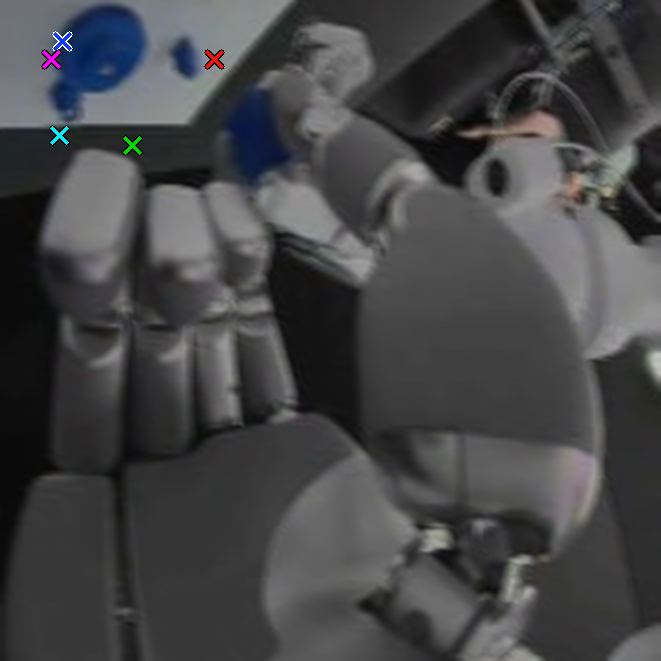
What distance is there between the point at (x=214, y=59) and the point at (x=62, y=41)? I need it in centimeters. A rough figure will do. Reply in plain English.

Estimated: 15 cm.

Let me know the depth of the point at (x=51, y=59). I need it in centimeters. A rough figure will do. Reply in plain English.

Roughly 14 cm from the viewpoint.

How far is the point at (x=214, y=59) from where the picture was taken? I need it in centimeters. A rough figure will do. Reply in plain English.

It's roughly 25 cm from the lens.

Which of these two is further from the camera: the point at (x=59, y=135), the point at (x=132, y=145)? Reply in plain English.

I'd go with the point at (x=132, y=145).

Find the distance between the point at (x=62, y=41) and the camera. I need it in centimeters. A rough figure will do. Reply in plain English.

It's 13 cm away.

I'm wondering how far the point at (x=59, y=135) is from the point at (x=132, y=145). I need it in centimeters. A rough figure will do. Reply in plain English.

approx 10 cm

